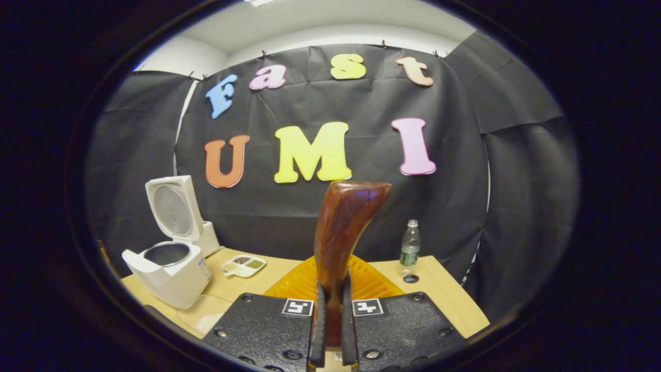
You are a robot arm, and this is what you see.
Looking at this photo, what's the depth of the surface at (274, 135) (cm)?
Approx. 75.1 cm.
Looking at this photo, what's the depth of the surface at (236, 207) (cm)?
Approx. 75.0 cm.
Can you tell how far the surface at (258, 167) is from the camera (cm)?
Approx. 74.9 cm.
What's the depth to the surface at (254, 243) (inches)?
Approx. 29.7 in.
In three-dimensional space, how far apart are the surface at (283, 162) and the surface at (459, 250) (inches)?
Approx. 42.4 in.
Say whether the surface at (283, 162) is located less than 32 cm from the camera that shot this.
No.
